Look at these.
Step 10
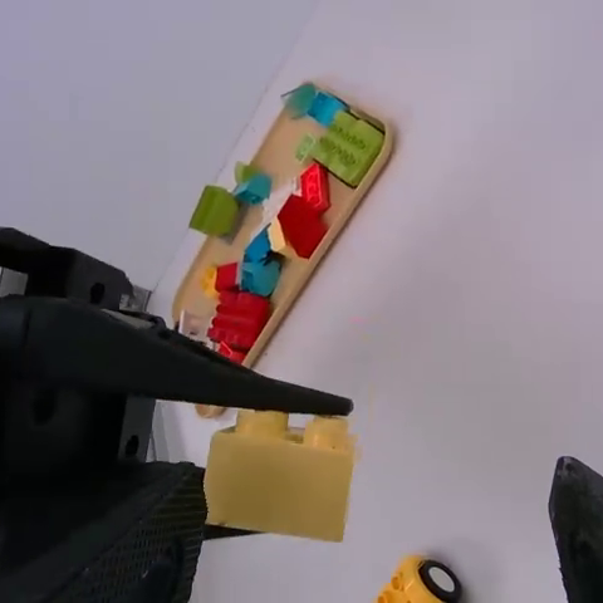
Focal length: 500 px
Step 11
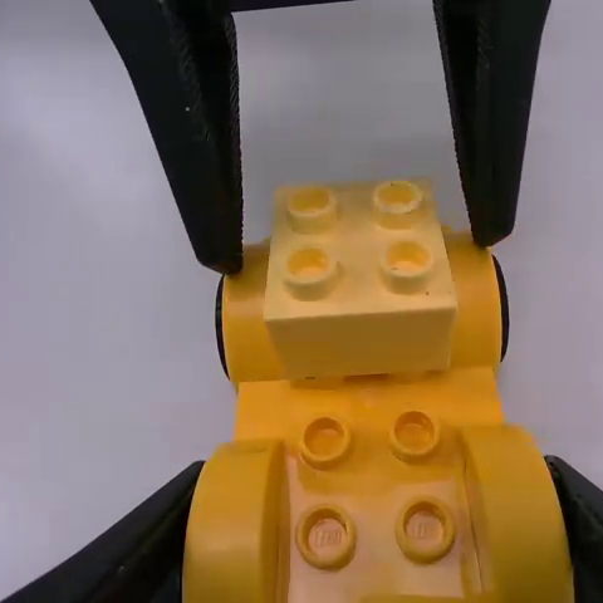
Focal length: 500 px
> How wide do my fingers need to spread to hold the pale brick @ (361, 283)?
32 millimetres
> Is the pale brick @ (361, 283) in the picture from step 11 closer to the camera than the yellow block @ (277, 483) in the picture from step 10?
yes
